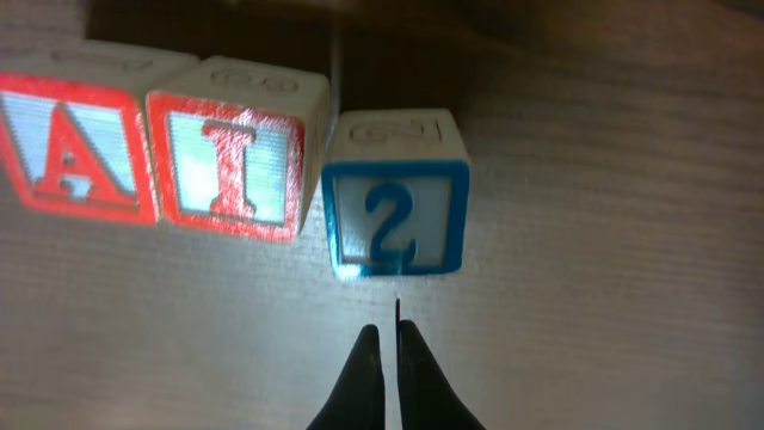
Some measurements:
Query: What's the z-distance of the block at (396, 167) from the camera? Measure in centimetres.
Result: 7.4 centimetres
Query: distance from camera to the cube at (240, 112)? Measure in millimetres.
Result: 69 millimetres
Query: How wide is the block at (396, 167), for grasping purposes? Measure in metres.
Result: 0.028 metres
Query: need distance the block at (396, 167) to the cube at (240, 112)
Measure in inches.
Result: 1.2 inches
